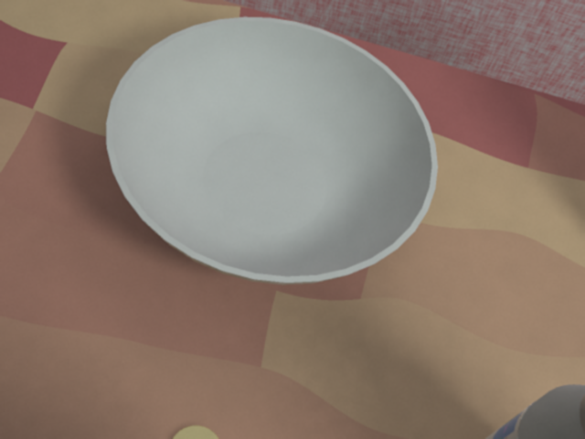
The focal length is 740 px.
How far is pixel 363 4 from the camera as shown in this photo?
0.627 m

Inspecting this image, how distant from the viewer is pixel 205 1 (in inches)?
18.64

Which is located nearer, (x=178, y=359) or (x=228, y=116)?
(x=178, y=359)

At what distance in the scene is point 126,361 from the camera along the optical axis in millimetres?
338

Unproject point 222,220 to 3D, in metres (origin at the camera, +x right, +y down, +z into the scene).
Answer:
(-0.036, 0.001, 0.382)

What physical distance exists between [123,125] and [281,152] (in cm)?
9.1

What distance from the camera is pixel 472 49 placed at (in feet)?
2.106

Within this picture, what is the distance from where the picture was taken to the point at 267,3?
64.8cm

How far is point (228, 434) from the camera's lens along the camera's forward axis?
32.8 centimetres

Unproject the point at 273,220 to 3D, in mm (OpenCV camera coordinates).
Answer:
(-10, 1, 388)

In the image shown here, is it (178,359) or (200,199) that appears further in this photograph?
(200,199)

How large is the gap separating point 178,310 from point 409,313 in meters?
0.116

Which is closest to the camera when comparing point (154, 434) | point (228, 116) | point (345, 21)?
point (154, 434)

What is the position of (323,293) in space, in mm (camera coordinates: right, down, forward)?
(15, 37, 375)

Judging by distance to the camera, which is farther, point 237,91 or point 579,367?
point 237,91

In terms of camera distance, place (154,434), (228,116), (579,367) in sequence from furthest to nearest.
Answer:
(228,116) → (579,367) → (154,434)

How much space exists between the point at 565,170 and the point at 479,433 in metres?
0.181

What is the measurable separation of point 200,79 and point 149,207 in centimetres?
9.2

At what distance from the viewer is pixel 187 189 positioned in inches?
15.29

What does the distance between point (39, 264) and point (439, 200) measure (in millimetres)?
216

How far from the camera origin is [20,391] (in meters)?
0.322

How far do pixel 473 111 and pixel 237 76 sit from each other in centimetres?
15.1

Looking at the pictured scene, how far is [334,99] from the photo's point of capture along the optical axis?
0.423 meters
